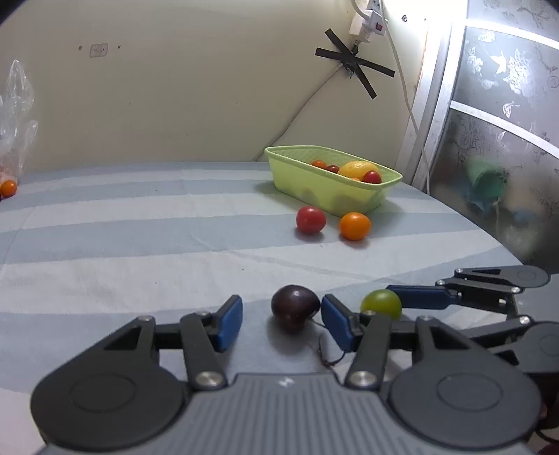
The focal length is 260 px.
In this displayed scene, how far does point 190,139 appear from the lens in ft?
1.408

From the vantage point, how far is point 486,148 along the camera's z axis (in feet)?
1.526

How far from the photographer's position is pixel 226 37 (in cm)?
34.3

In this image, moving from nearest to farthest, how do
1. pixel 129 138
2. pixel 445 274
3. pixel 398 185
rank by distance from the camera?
pixel 445 274
pixel 129 138
pixel 398 185

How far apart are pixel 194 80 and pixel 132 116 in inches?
4.86

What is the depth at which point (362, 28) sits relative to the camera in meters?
0.376

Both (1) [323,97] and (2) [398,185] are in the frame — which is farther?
(2) [398,185]

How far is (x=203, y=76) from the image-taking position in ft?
1.218

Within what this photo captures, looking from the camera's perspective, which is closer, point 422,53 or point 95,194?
point 95,194

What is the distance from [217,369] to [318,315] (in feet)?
0.386

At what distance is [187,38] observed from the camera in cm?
31.8

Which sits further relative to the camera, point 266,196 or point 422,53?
point 422,53

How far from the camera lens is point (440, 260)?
10.58 inches

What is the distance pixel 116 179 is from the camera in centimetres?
31.8

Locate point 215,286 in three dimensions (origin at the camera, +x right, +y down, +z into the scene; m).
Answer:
(-0.050, 0.032, 0.179)

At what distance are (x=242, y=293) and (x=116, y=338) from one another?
0.110 m

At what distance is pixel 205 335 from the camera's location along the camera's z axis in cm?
8.4

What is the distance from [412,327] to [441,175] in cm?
67.3

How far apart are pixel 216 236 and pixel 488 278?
233 millimetres

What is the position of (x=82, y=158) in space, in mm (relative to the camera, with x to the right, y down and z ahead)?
(-363, -148, 346)

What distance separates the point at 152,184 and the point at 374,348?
332 mm

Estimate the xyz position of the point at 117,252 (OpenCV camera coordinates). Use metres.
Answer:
(-0.139, 0.010, 0.184)

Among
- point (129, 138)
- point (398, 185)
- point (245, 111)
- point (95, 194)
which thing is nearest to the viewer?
point (95, 194)
